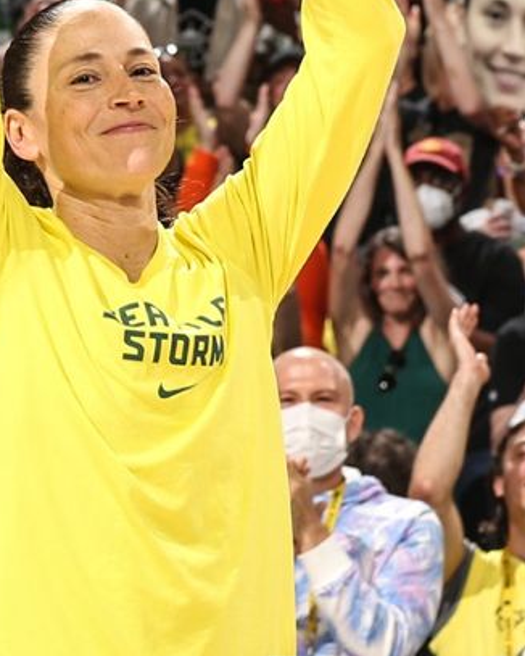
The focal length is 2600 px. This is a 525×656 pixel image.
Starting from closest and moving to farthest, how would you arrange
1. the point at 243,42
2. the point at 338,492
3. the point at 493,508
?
the point at 338,492 < the point at 493,508 < the point at 243,42

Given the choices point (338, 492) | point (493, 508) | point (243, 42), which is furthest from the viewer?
point (243, 42)

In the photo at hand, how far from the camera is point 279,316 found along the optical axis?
774 cm

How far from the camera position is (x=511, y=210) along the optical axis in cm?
877

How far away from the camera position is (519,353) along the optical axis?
26.1 feet

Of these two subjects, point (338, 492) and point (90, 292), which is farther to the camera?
point (338, 492)

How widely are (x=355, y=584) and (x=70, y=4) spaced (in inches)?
97.0

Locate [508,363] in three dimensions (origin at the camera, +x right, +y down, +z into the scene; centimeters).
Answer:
(75, 11, 796)

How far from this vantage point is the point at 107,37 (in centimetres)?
316

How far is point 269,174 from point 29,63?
34 centimetres

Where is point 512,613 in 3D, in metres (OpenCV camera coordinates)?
(0.59, 0.67, 6.11)

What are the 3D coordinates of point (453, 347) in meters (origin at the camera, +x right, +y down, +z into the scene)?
(0.52, 0.05, 7.16)

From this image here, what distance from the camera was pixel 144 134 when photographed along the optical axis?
3122mm

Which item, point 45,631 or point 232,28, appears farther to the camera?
point 232,28

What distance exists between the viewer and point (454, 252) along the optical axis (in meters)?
8.47

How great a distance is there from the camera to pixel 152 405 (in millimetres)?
2992

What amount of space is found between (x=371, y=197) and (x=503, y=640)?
9.34ft

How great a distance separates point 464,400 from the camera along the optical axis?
6360 mm

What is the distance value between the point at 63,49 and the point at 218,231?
0.99 feet

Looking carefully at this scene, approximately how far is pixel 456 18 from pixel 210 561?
280 inches

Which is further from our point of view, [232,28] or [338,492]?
[232,28]

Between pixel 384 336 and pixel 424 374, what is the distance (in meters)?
0.19

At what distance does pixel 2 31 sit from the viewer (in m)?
11.0
